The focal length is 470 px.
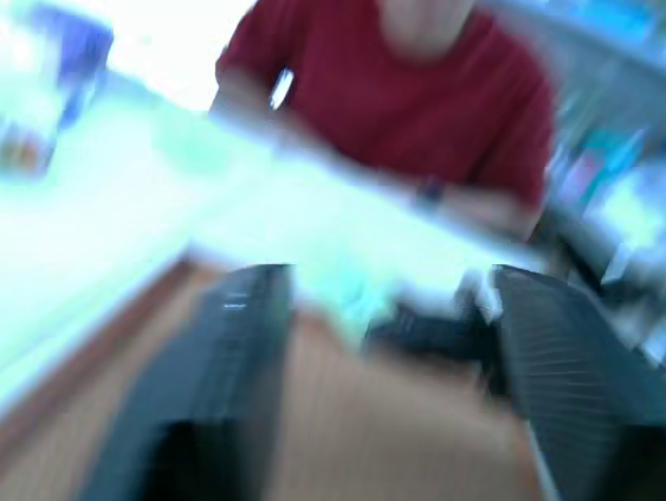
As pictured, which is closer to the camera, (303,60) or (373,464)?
(373,464)

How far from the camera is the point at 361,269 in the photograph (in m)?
0.472

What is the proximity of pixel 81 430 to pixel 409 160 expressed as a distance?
663 mm

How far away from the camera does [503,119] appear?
2.481ft

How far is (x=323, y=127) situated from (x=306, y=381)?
570mm

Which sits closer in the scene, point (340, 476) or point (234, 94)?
point (340, 476)

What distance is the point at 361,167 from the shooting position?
0.803m

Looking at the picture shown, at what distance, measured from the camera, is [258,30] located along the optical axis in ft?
2.598

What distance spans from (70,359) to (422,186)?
66.0 cm

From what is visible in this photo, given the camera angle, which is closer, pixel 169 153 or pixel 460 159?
pixel 169 153

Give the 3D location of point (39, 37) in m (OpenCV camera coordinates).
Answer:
(-0.326, -0.238, 0.516)

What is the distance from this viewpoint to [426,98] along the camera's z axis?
0.737m

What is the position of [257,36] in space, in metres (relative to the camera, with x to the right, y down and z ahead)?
(-0.130, -0.369, 0.797)

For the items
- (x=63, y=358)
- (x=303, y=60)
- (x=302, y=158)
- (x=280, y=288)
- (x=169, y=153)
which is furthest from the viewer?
(x=303, y=60)

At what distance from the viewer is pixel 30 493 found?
189 millimetres

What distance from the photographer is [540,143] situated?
76.9cm

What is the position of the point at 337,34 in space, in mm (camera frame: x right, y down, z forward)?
(8, -342, 733)

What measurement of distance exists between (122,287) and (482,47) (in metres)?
0.637

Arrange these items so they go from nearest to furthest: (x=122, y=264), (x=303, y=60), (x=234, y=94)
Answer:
(x=122, y=264) → (x=303, y=60) → (x=234, y=94)

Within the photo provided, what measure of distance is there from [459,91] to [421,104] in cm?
6.2

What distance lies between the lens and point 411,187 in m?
0.813

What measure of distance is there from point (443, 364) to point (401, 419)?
0.089 m

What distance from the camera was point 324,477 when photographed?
248mm
